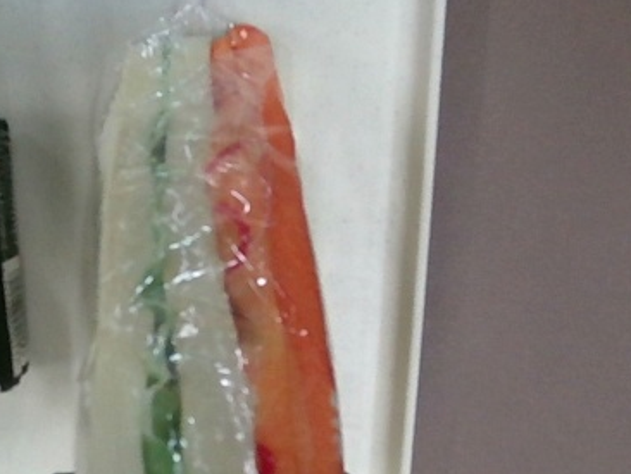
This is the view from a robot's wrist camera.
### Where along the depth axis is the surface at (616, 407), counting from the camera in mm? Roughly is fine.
About 235 mm

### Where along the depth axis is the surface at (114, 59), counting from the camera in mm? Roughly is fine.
About 189 mm

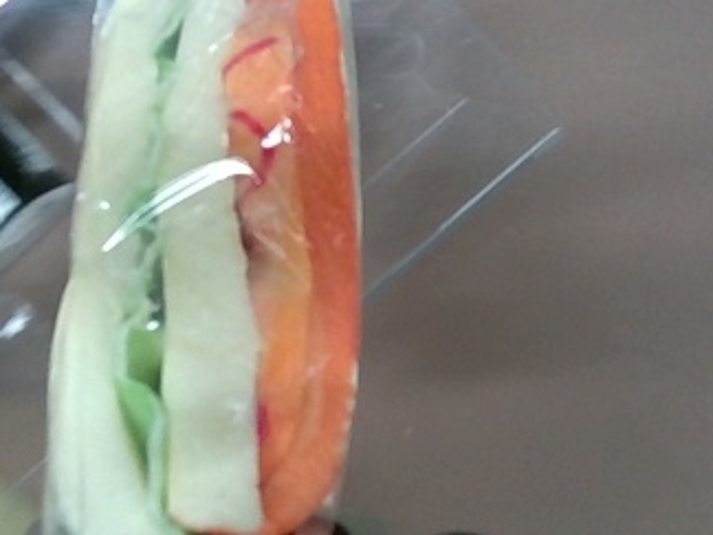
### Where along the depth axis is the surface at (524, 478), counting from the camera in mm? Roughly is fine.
About 422 mm

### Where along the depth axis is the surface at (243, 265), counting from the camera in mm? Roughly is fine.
About 105 mm

